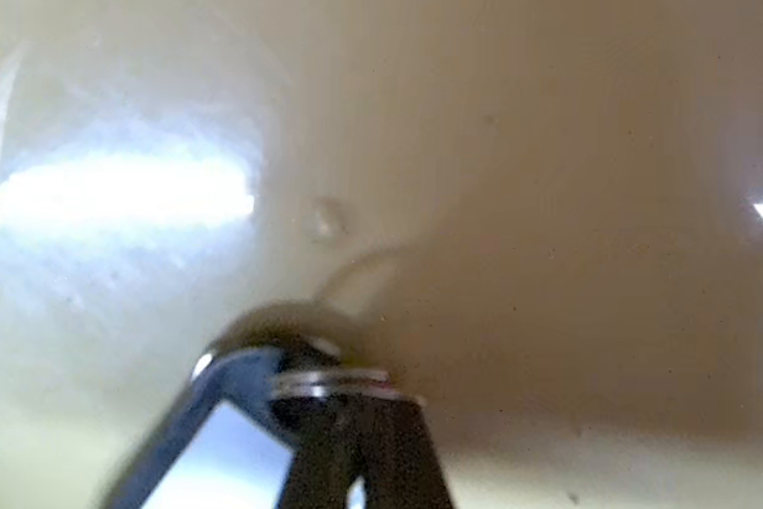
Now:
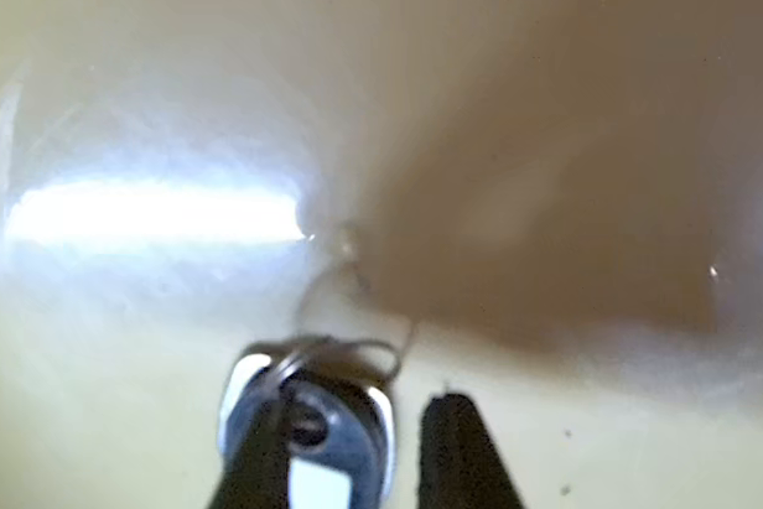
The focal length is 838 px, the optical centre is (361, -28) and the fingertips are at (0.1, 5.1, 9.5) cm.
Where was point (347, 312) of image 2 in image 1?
[323, 299]
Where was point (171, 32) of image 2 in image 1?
out of view
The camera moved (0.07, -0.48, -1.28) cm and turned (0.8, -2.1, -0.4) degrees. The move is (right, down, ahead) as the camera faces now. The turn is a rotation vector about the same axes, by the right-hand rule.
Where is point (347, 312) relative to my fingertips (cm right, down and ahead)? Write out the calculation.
Same point in image 1: (323, 299)
Lens distortion: small
Without the rotation = (323, 299) rotated by (-0.8, 2.1, 0.4) degrees = (351, 312)
Disparity in x = 351 - 347 = 4 px, too small to triangulate
Estimated depth ≈ 11.5 cm
Right of the camera ≈ -0.2 cm
Down from the camera ≈ 4.4 cm
Offset = (right, down, depth) - fingertips = (-0.2, 4.4, 11.5) - (0.1, 5.1, 9.5) = (-0.3, -0.7, 2.0) cm
Between the fingers? no
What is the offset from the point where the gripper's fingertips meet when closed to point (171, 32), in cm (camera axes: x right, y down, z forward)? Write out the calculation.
Same point in image 1: out of view, so can't triangulate
Estimated depth ≈ 11.0 cm
Right of the camera = (x - centre x) * depth / focal length = (171 - 361) * 11.0 / 838 = -2.5 cm
Down from the camera = (y - centre y) * depth / focal length = (32 - (-28)) * 11.0 / 838 = 0.8 cm
Offset = (right, down, depth) - fingertips = (-2.5, 0.8, 11.0) - (0.1, 5.1, 9.5) = (-2.6, -4.3, 1.5) cm
Between the fingers? no
